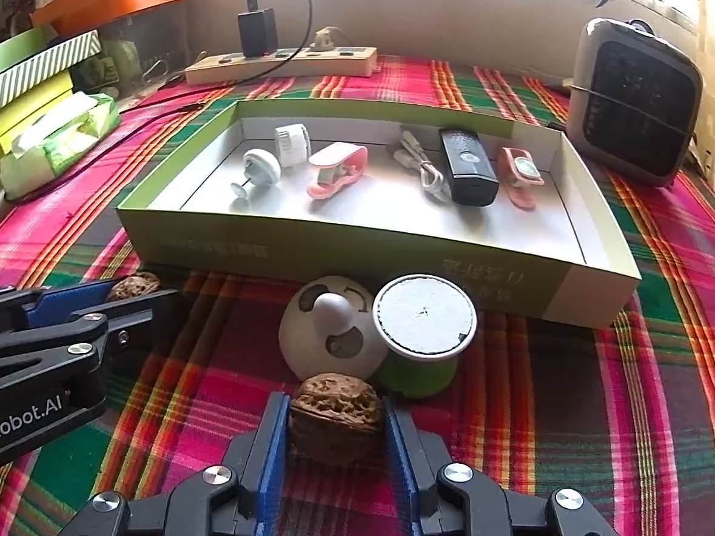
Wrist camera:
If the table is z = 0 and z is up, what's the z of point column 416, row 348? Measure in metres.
0.031

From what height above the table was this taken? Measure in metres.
0.123

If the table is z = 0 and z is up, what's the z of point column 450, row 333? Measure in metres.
0.031

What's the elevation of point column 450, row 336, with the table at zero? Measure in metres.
0.031

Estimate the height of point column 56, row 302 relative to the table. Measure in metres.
0.034

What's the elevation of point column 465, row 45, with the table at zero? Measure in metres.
0.029

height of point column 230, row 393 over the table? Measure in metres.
0.000

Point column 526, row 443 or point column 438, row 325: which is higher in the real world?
point column 438, row 325

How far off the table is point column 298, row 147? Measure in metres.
0.021

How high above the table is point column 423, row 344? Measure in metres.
0.031

